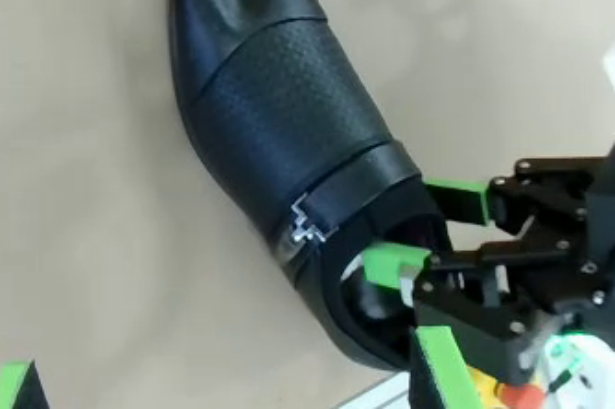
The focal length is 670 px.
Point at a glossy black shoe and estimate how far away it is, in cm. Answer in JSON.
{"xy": [282, 120], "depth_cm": 32.2}
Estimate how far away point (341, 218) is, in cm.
31.5
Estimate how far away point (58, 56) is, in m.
0.33
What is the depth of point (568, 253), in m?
0.25
